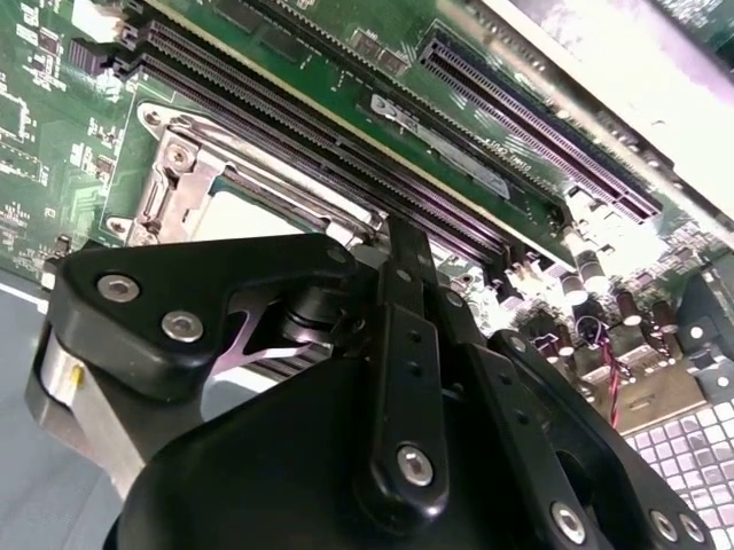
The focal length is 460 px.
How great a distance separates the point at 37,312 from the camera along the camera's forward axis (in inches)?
8.10

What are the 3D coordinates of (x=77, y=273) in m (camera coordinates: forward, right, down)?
(0.071, -0.045, 0.000)

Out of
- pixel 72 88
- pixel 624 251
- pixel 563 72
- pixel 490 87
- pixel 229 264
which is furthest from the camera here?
pixel 624 251

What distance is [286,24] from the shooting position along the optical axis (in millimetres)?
116

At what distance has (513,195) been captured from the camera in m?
0.134

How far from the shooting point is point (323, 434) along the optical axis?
0.226 ft

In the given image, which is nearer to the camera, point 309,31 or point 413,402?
point 413,402

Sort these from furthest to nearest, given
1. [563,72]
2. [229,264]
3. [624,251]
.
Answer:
1. [624,251]
2. [229,264]
3. [563,72]

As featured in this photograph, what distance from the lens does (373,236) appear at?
16.0 cm

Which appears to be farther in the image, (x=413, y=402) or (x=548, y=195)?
(x=548, y=195)

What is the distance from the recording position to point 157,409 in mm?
69

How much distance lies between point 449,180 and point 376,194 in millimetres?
40

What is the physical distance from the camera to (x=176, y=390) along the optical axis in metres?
0.070

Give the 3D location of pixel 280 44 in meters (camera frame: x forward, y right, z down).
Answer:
(0.108, -0.020, -0.055)

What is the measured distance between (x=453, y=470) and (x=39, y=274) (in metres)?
0.211

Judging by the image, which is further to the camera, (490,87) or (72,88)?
(72,88)

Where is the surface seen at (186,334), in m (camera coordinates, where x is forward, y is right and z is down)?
(0.071, -0.028, 0.010)

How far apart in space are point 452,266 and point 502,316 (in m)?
0.036

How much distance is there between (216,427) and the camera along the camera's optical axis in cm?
6.2

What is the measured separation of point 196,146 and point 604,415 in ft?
0.633

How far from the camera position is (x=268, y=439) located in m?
0.064

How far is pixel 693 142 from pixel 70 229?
20.5cm

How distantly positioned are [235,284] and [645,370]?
0.573 feet
